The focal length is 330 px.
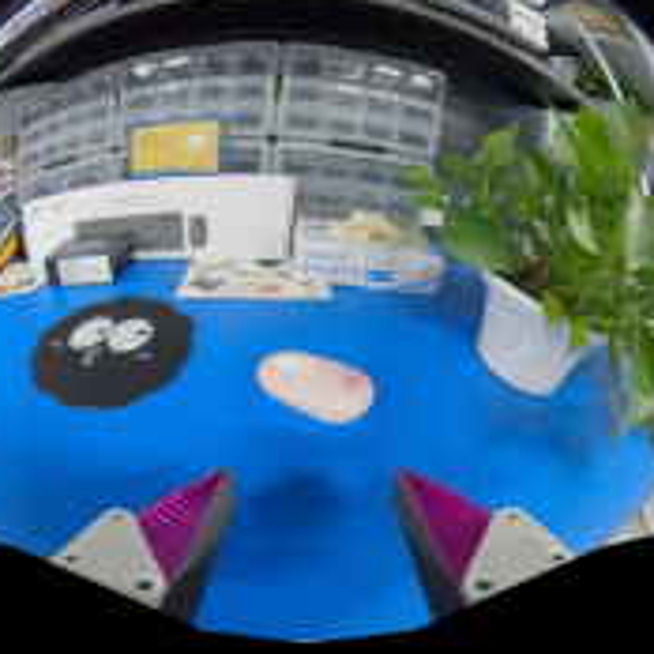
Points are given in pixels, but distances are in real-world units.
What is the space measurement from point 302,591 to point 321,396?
0.496 ft

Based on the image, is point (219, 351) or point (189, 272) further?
point (189, 272)

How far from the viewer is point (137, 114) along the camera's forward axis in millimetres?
406

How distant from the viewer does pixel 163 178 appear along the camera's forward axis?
0.429 meters

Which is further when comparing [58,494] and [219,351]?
[219,351]

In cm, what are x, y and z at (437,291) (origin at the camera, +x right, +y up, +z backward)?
(18.3, 6.0, -52.2)

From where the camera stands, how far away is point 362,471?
0.225m

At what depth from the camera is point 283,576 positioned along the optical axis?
151mm

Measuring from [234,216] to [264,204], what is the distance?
0.051 meters

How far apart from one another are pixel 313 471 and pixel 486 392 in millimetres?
209

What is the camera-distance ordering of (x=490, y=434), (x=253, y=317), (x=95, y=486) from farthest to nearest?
(x=253, y=317) → (x=490, y=434) → (x=95, y=486)

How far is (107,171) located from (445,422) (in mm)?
653

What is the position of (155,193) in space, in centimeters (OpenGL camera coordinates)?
(-26.6, 21.6, -43.9)

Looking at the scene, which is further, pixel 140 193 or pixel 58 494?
pixel 140 193

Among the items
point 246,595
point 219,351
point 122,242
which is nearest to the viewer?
point 246,595

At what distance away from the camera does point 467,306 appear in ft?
1.607

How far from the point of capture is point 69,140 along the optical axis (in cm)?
39.5

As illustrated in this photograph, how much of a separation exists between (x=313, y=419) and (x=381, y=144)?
1.550 feet

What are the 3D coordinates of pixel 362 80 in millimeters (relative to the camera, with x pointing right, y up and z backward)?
(66, 414, -431)

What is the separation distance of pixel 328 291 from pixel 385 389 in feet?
0.648

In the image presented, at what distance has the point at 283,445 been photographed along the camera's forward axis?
0.237 metres

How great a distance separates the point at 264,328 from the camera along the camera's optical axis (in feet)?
1.204

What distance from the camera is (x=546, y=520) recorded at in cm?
18.6
